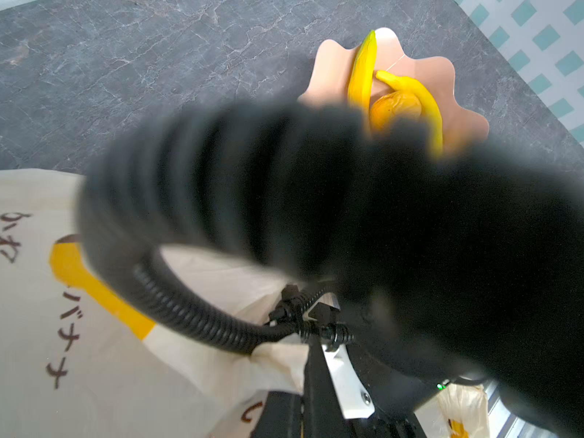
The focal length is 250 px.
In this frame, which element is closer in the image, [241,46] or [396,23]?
[241,46]

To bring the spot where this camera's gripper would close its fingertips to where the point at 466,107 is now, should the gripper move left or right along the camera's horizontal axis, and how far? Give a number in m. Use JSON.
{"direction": "right", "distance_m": 0.298}

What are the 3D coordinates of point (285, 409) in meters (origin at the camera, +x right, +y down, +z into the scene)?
(-0.002, 0.045, 0.064)

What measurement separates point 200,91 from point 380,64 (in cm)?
25.3

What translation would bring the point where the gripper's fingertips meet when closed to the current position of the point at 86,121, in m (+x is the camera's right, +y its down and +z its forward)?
(-0.245, -0.156, 0.197)

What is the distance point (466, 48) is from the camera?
0.446 meters

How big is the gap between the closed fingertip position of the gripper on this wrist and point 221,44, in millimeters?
396

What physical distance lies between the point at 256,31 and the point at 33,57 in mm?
280

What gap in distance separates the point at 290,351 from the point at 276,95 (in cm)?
33.5

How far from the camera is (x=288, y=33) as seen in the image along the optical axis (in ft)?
1.236

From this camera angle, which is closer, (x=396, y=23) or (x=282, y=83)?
(x=282, y=83)

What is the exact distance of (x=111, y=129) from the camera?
296mm

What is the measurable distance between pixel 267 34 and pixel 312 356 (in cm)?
42.2

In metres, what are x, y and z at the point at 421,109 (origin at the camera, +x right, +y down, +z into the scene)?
(0.179, -0.141, 0.329)

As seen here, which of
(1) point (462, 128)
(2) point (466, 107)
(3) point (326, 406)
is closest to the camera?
(3) point (326, 406)

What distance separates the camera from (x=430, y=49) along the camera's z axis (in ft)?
1.401

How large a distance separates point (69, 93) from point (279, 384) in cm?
39.3

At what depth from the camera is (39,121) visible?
0.284m

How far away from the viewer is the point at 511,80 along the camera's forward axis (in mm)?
447

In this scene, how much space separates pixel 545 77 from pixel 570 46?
51 mm

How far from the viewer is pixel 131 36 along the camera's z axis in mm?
328

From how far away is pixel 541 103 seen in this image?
1.465 feet

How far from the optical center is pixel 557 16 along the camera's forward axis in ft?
1.324

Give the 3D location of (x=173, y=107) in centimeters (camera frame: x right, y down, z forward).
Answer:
(-15.1, -13.4, 31.6)

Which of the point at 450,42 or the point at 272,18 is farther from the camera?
the point at 450,42

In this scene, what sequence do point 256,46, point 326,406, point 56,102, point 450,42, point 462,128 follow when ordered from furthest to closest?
point 450,42 > point 256,46 > point 462,128 > point 56,102 > point 326,406

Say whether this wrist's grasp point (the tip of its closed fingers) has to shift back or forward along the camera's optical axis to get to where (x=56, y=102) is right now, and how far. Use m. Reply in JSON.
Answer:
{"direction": "forward", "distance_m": 0.196}
